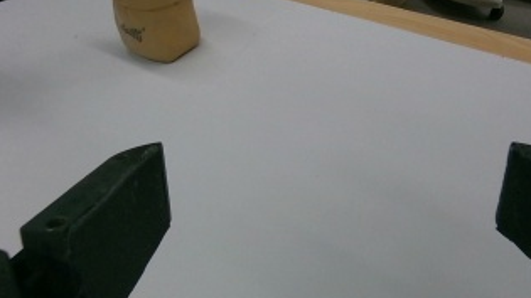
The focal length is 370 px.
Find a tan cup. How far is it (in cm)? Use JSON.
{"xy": [154, 12], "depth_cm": 33.8}
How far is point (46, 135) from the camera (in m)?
0.299
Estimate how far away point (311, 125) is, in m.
0.301
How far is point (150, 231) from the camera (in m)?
0.079
